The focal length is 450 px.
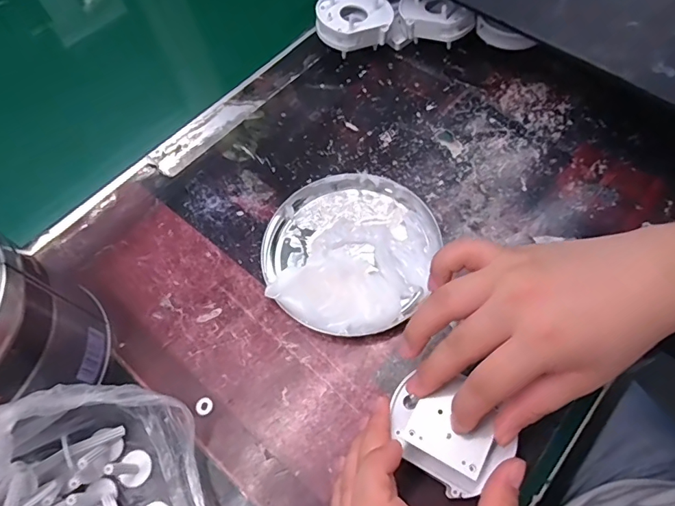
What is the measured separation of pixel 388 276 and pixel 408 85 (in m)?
0.201

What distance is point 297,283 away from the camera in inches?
11.81

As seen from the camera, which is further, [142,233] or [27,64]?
[27,64]

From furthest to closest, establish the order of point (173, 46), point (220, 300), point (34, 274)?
point (173, 46)
point (220, 300)
point (34, 274)

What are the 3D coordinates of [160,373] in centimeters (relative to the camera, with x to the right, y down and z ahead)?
(-11.8, 8.1, 30.3)

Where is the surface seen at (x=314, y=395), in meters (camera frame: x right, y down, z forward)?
(-0.014, 0.093, 0.289)

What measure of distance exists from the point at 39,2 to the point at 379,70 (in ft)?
1.704

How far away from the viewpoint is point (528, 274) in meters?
0.208

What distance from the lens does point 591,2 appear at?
367 millimetres

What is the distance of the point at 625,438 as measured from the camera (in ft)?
1.384

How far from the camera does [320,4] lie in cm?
41.6

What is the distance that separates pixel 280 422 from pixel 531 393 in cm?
15.2

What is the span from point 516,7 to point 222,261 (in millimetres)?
320

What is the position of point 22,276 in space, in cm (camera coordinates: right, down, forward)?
(-16.9, 1.3, 24.6)

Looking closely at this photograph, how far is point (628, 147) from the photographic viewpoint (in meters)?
0.360

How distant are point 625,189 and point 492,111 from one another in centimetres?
12.5

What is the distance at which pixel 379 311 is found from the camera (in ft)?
0.964

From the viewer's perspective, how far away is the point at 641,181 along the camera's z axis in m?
0.346

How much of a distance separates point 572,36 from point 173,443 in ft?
1.337

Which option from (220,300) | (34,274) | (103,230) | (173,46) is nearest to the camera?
(34,274)

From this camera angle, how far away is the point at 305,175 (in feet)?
1.217

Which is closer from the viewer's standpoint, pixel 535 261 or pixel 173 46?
pixel 535 261

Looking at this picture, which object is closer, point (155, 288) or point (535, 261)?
point (535, 261)
